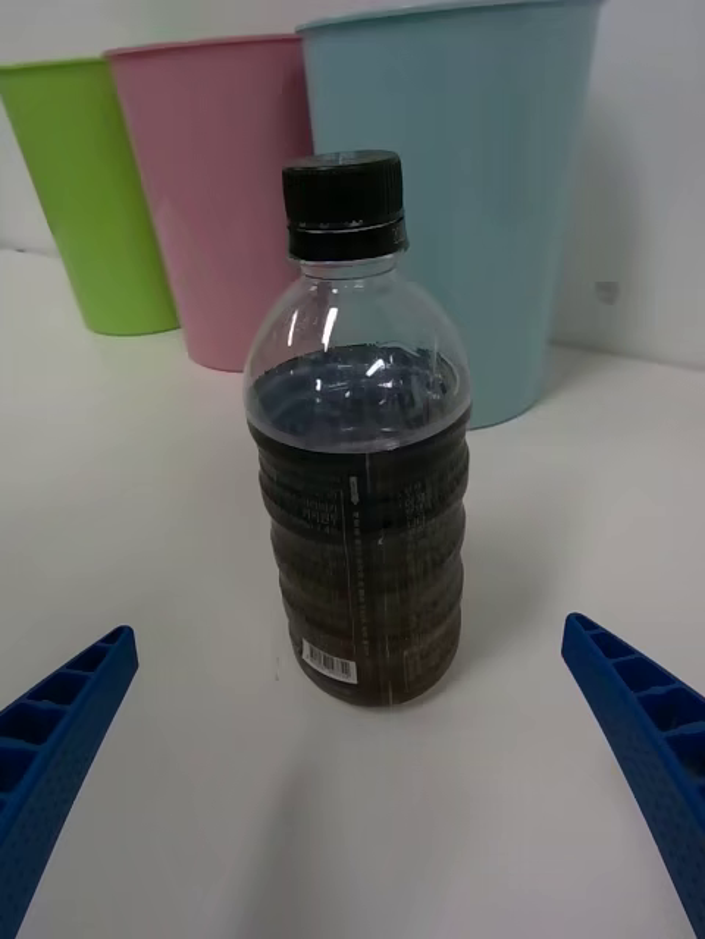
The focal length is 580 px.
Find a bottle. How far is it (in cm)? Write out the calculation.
Location: (360, 455)
Opposite edges: (248, 429), (466, 429)
Span in the image = 466 - 248 = 218 px
Physical span ≈ 6.3 cm
Depth = focal length × physical span / span in the image = 580 × 6.3 / 218 = 16.8 cm
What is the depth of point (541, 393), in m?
0.414
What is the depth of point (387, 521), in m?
0.165
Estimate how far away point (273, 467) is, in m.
0.169
